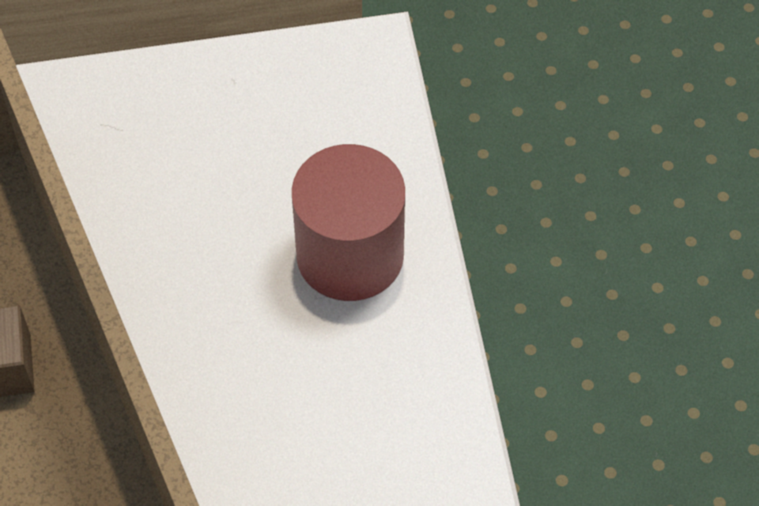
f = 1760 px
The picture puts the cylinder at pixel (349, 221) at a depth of 69 cm.
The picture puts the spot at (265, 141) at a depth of 76 cm.
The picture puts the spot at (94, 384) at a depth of 70 cm.
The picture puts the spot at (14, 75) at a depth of 69 cm.
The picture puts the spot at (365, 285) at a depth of 71 cm.
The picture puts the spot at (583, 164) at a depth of 172 cm.
